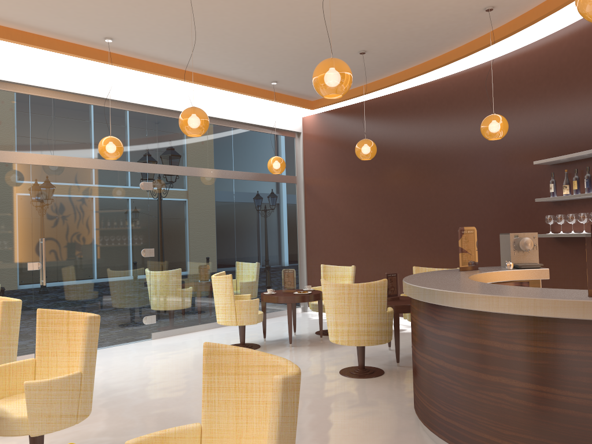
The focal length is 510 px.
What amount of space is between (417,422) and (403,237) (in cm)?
462

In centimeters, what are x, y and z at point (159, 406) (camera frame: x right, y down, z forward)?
(-122, 164, 456)

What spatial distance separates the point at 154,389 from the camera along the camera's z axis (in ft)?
16.7

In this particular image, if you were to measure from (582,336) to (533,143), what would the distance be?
169 inches

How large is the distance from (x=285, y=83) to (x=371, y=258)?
129 inches

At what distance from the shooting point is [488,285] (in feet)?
11.4

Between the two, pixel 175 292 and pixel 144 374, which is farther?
pixel 175 292

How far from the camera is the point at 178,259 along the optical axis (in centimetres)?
803

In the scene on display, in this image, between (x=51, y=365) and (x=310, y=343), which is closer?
(x=51, y=365)

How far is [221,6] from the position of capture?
557 centimetres

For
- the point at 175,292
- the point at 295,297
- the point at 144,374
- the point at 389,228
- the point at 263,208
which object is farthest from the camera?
the point at 263,208

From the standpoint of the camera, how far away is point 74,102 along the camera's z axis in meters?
6.97

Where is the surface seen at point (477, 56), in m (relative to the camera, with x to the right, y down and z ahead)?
(2.51, -2.28, 7.09)

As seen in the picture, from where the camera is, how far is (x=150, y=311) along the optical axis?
7.65 m

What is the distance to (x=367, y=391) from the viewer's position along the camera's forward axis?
15.8ft

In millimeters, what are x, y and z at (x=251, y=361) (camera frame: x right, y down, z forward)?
(-191, 594, 2190)

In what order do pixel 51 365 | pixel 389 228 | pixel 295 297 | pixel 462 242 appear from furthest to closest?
pixel 389 228
pixel 295 297
pixel 462 242
pixel 51 365

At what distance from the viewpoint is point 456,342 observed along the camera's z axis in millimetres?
3267

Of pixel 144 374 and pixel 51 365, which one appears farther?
pixel 144 374

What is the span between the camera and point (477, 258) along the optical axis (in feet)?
16.2

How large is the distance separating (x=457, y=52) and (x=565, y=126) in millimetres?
1880

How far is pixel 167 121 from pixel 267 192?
2.30 meters

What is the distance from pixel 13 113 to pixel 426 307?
18.5 feet
